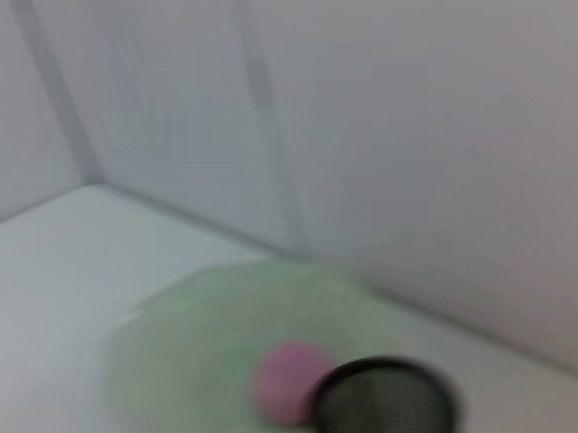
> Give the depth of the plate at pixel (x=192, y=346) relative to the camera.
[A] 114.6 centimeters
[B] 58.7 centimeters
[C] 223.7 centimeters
[B]
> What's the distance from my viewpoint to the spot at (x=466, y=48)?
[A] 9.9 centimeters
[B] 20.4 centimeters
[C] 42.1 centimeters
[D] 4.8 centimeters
[C]
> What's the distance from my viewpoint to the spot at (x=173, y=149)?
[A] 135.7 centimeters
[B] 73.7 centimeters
[B]
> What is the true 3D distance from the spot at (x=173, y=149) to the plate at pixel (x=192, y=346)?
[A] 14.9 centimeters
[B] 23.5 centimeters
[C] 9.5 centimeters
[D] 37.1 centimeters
[B]
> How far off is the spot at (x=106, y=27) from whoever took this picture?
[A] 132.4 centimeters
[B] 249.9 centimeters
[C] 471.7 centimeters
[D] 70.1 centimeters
[D]
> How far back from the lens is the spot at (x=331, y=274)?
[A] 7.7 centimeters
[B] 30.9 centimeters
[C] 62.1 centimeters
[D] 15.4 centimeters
[C]
